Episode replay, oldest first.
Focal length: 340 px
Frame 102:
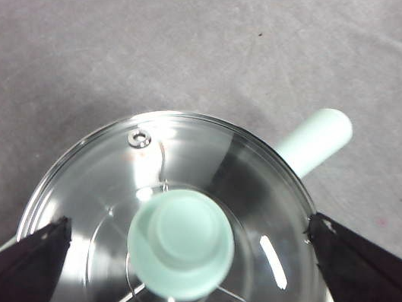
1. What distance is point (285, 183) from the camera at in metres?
~0.209 m
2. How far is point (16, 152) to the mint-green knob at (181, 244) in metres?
~0.263 m
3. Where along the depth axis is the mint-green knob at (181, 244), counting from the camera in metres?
~0.140 m
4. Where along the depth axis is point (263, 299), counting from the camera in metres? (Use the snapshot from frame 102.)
~0.212 m
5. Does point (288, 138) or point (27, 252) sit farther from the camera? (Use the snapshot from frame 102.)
Point (288, 138)
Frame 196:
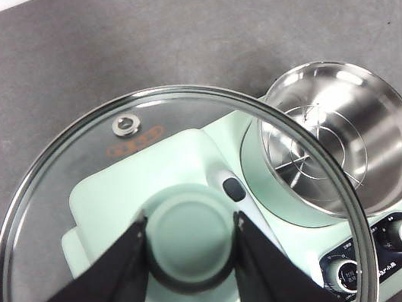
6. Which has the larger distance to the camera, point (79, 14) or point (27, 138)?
Point (79, 14)
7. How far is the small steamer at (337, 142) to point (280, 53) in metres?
~0.190 m
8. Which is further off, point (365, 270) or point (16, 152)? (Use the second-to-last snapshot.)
Point (16, 152)
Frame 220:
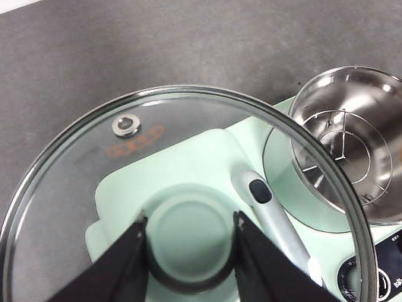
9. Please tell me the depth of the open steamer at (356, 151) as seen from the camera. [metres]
~0.394 m
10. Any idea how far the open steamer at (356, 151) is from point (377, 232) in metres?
~0.092 m
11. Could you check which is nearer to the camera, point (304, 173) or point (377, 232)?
Point (304, 173)
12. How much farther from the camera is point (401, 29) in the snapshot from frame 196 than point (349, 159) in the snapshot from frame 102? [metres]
0.169 m
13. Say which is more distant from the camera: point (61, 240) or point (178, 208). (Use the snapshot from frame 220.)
Point (61, 240)
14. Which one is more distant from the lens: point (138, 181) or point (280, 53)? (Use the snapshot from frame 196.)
Point (280, 53)
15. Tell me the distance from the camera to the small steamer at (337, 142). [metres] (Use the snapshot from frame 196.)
~0.393 m
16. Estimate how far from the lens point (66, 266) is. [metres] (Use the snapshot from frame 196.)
~0.399 m
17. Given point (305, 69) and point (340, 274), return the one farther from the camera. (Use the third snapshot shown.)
Point (305, 69)
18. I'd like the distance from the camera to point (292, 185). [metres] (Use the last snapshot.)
~0.338 m
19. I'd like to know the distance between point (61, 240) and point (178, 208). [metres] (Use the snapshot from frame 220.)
~0.346 m
